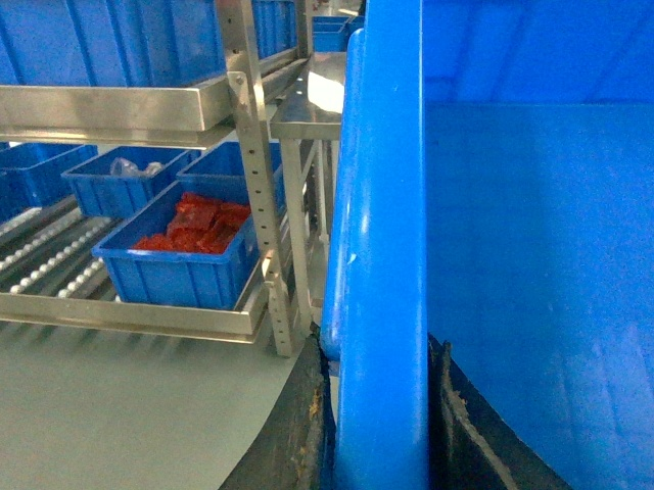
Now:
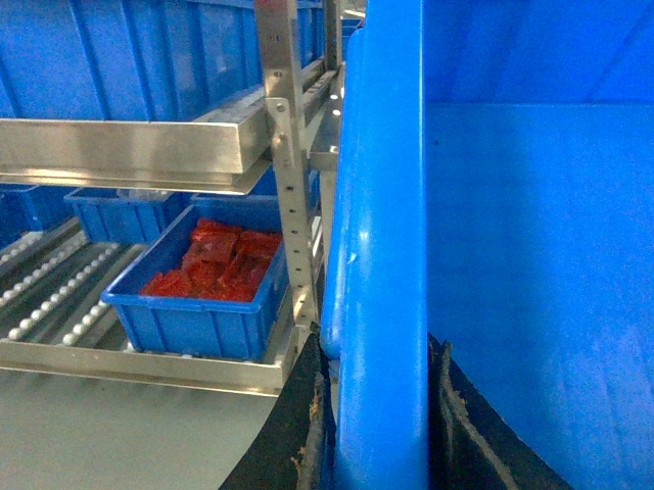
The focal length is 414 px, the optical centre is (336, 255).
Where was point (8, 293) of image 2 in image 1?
[10, 258]
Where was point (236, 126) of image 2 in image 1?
[198, 90]
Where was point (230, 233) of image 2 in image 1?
[210, 205]
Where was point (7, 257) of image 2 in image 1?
[9, 228]
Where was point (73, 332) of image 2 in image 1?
[67, 288]
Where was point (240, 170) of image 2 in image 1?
[203, 128]
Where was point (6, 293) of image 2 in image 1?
[8, 257]
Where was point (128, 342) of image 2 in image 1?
[116, 295]
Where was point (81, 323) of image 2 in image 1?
[74, 281]
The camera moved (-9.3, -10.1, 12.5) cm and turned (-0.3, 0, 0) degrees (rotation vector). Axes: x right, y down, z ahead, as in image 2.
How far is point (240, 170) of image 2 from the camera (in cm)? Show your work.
Same point in image 1: (203, 128)
Lens distortion: small
With the camera's turn undone = (203, 128) rotated by (0.3, 0, 0) degrees = (203, 126)
Shift in y = 126 − 170 = -44 px
Pixels from centre = 126 − 255 = -129 px
Depth = (focal length × move down − pixels from centre × move ahead) / shift = (414 × (-10.1) − (-129) × 12.5) / (-44) = (-4181.4 − (-1612.5)) / (-44) = -2568.9 / (-44) = 58.4 cm
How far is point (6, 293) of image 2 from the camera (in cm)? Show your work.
Same point in image 1: (8, 257)
Lens distortion: small
With the camera's turn undone = (8, 257) rotated by (0.3, 0, 0) degrees = (8, 255)
Shift in y = 255 − 293 = -38 px
Pixels from centre = 255 − 255 = 0 px
Depth = (focal length × move down − pixels from centre × move ahead) / shift = (414 × (-10.1) − 0 × 12.5) / (-38) = (-4181.4 − 0) / (-38) = -4181.4 / (-38) = 110.0 cm
